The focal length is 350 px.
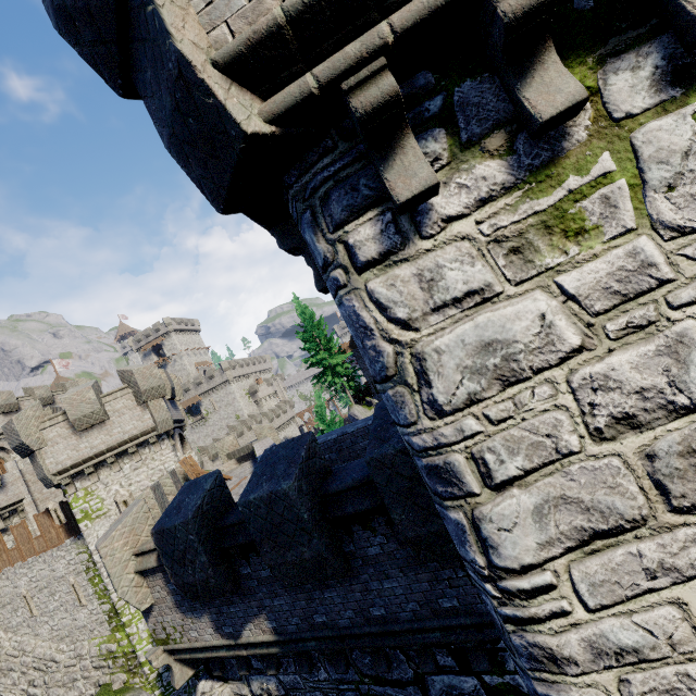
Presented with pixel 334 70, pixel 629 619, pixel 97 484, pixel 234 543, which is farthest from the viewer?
pixel 97 484

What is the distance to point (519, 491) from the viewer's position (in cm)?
250

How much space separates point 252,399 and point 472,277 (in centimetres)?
7289

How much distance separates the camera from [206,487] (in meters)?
7.65

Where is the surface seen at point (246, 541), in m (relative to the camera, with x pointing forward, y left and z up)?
(6.89, 2.01, -3.82)

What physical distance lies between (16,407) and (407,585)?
126ft

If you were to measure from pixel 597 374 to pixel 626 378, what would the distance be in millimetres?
180

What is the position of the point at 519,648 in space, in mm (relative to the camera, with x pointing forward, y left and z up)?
(2660, -1309, -2299)

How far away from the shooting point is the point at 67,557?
1947 centimetres

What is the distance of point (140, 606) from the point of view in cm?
841

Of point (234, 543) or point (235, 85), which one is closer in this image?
point (235, 85)

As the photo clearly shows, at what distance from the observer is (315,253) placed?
295 cm

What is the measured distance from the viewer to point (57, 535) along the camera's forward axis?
63.8 feet

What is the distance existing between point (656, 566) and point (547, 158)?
2.87 metres

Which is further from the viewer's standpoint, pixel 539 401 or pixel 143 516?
pixel 143 516

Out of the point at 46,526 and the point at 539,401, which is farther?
the point at 46,526

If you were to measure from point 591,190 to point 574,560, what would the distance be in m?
2.56

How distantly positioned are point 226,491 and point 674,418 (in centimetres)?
804

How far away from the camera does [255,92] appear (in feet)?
7.66

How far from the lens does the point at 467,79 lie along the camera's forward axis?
8.00 ft

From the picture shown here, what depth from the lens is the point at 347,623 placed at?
6.35 m

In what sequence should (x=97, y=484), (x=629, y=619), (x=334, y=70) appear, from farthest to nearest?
1. (x=97, y=484)
2. (x=629, y=619)
3. (x=334, y=70)

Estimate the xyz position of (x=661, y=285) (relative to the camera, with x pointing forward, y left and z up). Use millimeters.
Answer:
(2281, -2057, 410)
